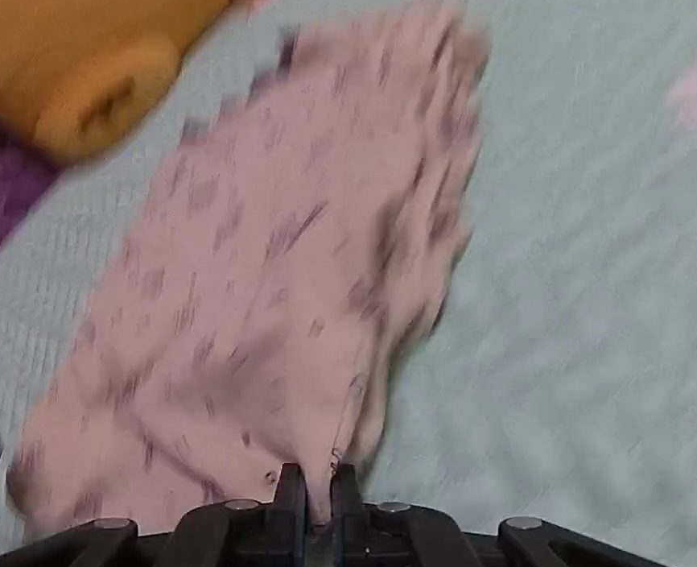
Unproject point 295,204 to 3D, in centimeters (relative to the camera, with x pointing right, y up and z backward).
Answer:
(-1.9, 2.9, -21.7)

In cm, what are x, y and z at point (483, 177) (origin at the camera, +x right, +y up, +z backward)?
(4.9, 3.9, -21.2)

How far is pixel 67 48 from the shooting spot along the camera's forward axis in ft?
1.681

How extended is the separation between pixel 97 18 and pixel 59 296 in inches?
11.38

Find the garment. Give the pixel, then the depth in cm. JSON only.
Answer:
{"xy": [274, 260], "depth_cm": 20.3}

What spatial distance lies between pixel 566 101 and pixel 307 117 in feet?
0.424

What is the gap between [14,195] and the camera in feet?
1.846

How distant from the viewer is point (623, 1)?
0.737 ft

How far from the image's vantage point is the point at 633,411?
0.131 metres

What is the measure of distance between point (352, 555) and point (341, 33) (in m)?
0.302

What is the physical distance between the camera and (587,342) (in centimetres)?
15.0

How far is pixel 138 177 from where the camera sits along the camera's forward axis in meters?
0.453

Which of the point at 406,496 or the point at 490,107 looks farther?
the point at 490,107

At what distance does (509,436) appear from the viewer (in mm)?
147

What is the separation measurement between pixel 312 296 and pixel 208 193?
148mm

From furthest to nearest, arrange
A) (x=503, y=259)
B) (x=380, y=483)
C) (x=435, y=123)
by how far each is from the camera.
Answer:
(x=435, y=123)
(x=503, y=259)
(x=380, y=483)

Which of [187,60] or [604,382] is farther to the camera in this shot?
[187,60]

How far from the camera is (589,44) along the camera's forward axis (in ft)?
0.727
